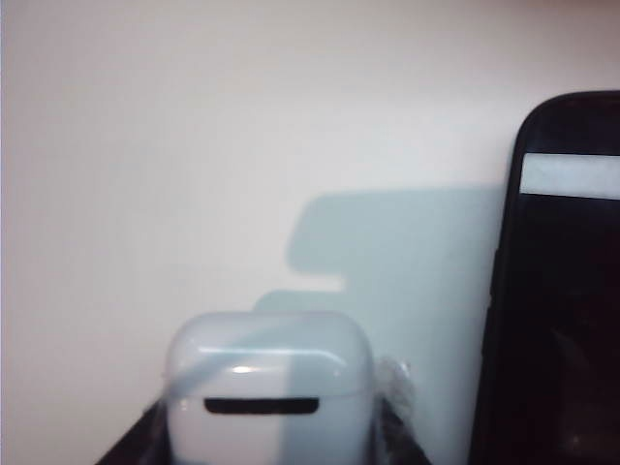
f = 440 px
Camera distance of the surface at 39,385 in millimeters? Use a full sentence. In camera coordinates, the surface at 39,385 has a depth of 161 mm.
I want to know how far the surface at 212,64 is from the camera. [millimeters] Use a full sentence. The camera's distance to the surface at 212,64 comes out to 171 mm.
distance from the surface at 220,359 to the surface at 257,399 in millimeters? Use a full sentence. The distance separating the surface at 220,359 and the surface at 257,399 is roughly 10 mm.
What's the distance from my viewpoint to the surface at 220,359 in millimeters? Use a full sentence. From where the picture was taken, the surface at 220,359 is about 84 mm away.
